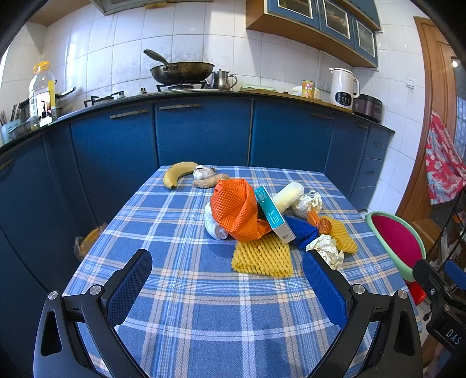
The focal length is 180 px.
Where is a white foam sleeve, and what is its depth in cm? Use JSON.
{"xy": [288, 196], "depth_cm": 32.5}
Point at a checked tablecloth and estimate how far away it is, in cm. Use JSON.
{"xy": [204, 305], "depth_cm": 18.4}
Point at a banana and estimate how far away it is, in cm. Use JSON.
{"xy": [179, 173], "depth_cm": 47.0}
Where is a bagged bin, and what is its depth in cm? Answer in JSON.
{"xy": [87, 240], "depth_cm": 62.4}
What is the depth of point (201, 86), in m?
0.778
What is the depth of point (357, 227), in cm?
31.1
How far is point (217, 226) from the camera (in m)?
0.269
